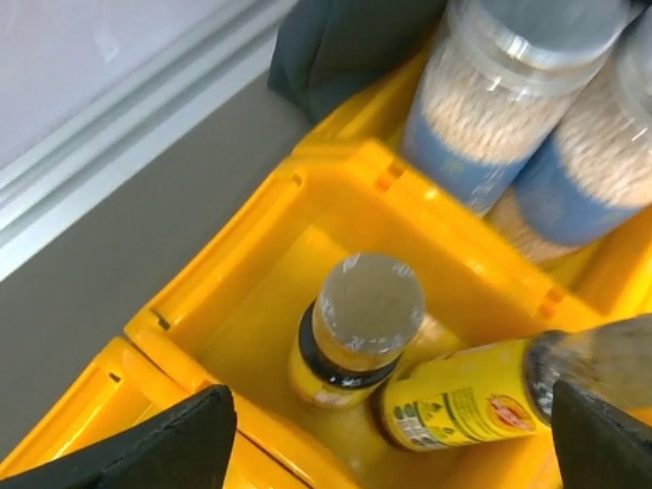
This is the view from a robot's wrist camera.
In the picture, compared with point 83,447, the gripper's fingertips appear higher.
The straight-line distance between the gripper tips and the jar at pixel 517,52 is 0.116 m.
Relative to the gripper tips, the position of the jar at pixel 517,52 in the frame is higher.
